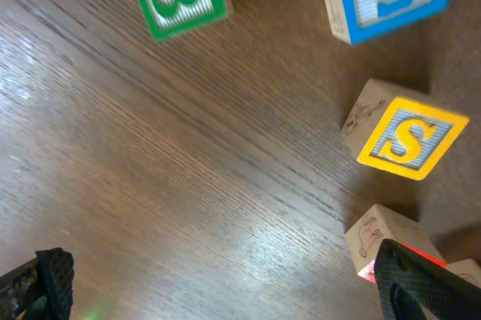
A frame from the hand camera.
<question>To get the tool pointing straight at the small block at [465, 268], which way do I go and by how much?
[A] left by 15cm; up by 6cm [B] right by 15cm; up by 6cm [C] right by 15cm; down by 6cm [D] left by 15cm; down by 6cm</question>
<answer>C</answer>
<question>Looking down from my wrist, is the cube at [175, 17] off to my left?
[A] No [B] Yes</question>
<answer>B</answer>
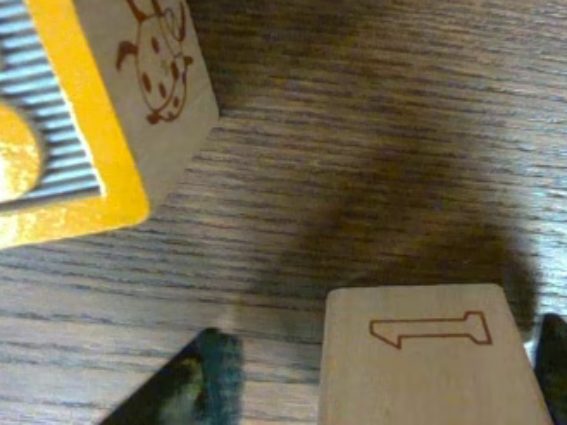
<question>To get the tool pointing straight at the block at [14, 114], which way do I go and by how much?
[A] left by 3cm; down by 5cm [B] left by 3cm; up by 5cm [C] right by 3cm; down by 5cm [D] right by 3cm; up by 5cm</question>
<answer>B</answer>
